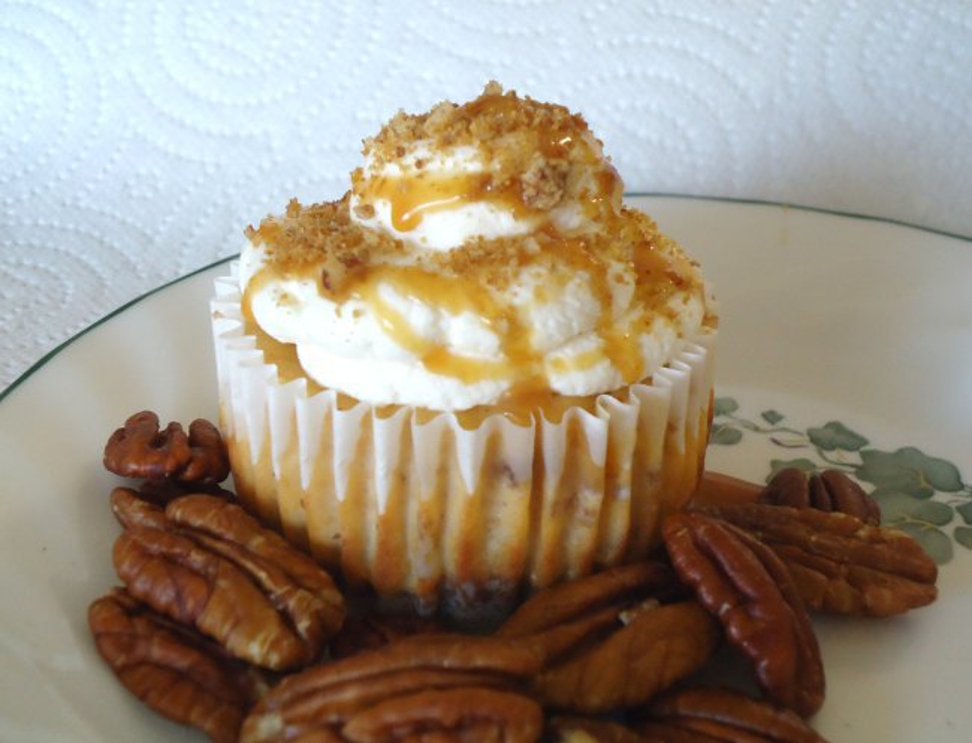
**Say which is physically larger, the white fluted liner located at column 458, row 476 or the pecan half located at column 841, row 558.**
white fluted liner

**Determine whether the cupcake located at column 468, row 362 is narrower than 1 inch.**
No.

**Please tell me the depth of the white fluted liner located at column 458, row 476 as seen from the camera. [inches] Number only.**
9

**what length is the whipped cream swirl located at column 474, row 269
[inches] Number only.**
2

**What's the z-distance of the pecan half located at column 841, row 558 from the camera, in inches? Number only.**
9

